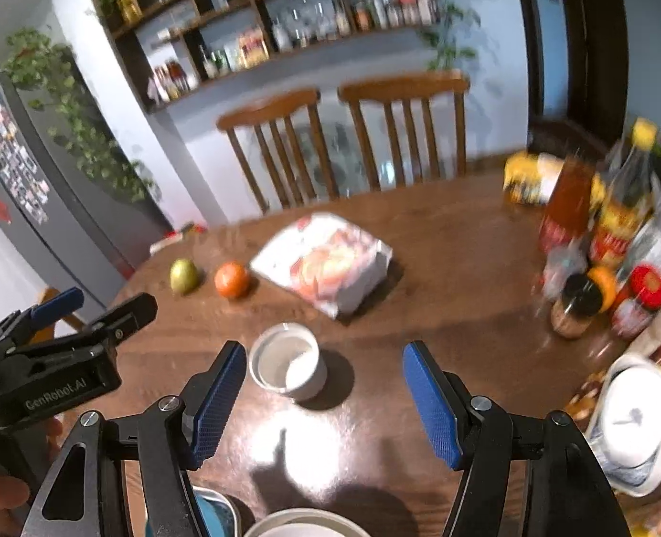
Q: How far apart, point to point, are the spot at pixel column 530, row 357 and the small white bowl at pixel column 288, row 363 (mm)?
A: 306
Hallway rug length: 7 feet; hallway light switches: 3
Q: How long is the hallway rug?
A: 7 feet
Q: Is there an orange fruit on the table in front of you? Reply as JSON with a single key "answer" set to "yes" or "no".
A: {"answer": "yes"}
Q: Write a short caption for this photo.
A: Gripper reaching over a cluttered wooden dining table
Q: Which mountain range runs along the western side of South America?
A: The Andes run along the western side of South America.
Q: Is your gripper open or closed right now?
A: It's open
